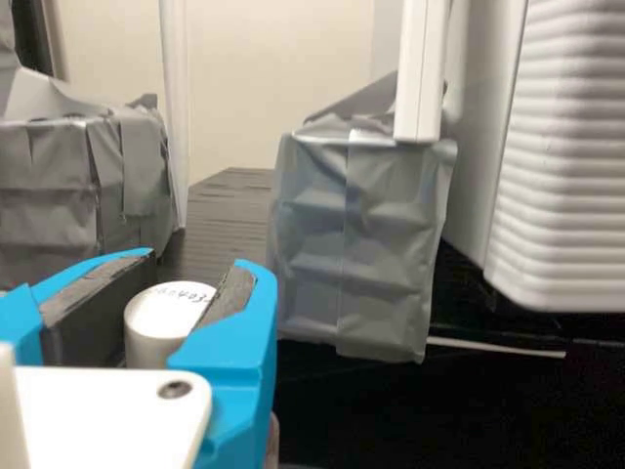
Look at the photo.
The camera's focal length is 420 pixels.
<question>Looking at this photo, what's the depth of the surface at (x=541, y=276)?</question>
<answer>18.8 centimeters</answer>
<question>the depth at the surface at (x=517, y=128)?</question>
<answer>19.5 centimeters</answer>
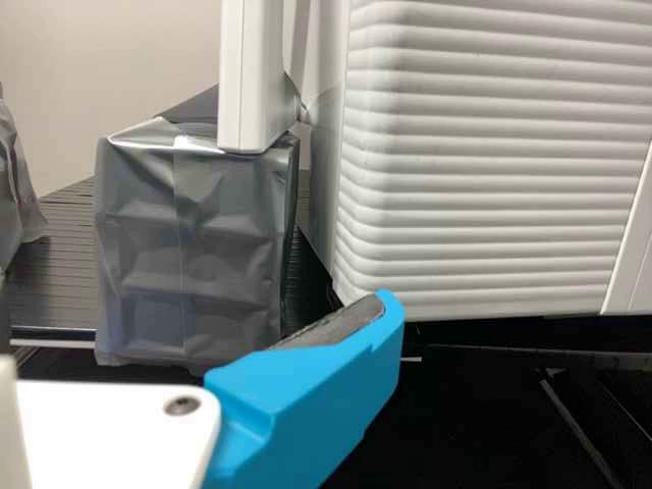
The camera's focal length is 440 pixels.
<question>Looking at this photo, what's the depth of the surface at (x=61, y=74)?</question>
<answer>82.5 centimeters</answer>
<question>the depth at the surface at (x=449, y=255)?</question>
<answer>19.3 centimeters</answer>
